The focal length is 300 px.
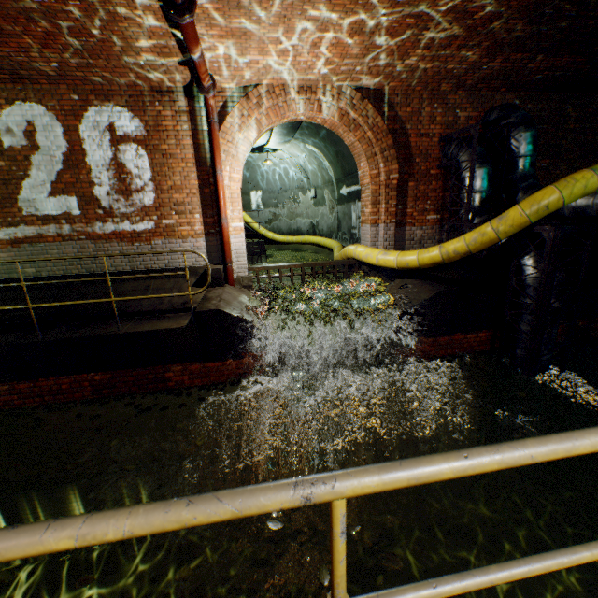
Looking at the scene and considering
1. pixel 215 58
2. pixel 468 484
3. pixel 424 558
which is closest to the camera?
pixel 215 58

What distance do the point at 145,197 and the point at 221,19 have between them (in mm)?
3664

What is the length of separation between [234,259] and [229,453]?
428 cm

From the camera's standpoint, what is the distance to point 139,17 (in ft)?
14.8

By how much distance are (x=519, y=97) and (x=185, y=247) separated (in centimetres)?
896

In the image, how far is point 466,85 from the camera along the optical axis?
6.93 meters

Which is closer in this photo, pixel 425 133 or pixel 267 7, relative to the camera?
pixel 267 7

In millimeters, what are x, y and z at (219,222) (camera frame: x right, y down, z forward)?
(-1817, -1732, 6801)

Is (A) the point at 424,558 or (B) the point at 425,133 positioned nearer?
(A) the point at 424,558

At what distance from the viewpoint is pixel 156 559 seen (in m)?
5.91

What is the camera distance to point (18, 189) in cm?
625

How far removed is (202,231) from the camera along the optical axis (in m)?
7.04

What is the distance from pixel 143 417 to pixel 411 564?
598 centimetres

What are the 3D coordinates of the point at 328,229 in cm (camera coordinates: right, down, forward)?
(138, -326, 1398)

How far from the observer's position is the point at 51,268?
6742 millimetres

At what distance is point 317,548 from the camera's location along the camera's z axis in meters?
6.09

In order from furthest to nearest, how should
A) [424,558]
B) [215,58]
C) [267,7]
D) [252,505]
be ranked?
[424,558], [215,58], [267,7], [252,505]

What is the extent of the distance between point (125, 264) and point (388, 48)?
23.1ft

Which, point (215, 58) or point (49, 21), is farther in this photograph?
point (215, 58)

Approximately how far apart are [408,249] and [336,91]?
13.5ft

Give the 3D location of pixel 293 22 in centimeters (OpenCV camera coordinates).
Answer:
(-8, -443, 480)

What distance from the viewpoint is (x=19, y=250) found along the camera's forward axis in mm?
6547

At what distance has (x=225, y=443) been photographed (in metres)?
6.07
